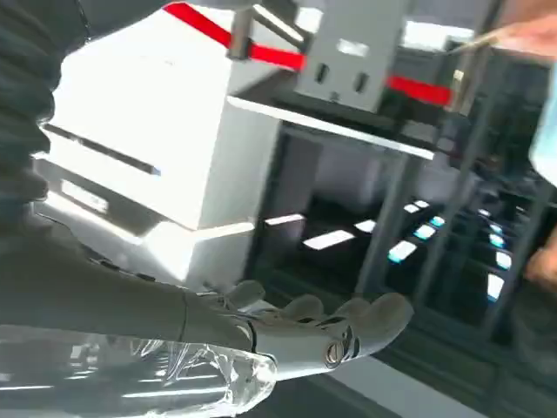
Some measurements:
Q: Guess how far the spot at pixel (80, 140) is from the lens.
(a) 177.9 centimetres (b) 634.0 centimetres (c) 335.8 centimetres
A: (c) 335.8 centimetres
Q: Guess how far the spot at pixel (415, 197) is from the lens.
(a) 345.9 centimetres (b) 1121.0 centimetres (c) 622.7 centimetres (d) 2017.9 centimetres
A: (a) 345.9 centimetres
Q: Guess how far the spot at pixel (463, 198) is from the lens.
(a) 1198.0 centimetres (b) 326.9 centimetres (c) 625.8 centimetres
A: (b) 326.9 centimetres
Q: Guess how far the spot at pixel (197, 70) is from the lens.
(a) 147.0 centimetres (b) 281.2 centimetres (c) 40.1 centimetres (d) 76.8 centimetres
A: (b) 281.2 centimetres
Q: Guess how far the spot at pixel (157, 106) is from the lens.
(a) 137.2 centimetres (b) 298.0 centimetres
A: (b) 298.0 centimetres
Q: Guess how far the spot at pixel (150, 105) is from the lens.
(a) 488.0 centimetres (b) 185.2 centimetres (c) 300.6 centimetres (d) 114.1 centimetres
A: (c) 300.6 centimetres
